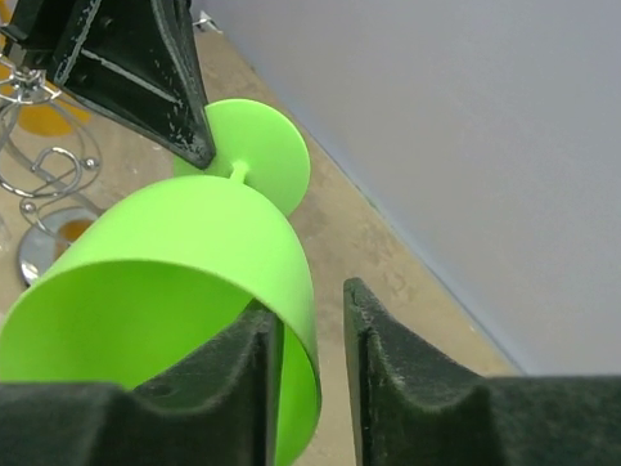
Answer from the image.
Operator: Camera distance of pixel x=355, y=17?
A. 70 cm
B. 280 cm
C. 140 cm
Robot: A
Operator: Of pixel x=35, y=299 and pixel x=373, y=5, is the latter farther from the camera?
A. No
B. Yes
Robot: B
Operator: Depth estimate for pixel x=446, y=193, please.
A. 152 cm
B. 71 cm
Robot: B
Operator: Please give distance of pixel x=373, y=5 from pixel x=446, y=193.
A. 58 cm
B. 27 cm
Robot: B
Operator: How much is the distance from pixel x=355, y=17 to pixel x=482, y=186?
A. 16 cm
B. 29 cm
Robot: B
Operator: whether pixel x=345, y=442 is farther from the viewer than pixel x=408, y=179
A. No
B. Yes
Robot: A
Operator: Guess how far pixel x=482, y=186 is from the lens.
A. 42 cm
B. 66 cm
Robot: B
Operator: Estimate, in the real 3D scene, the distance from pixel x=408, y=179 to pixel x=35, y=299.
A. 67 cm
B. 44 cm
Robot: A
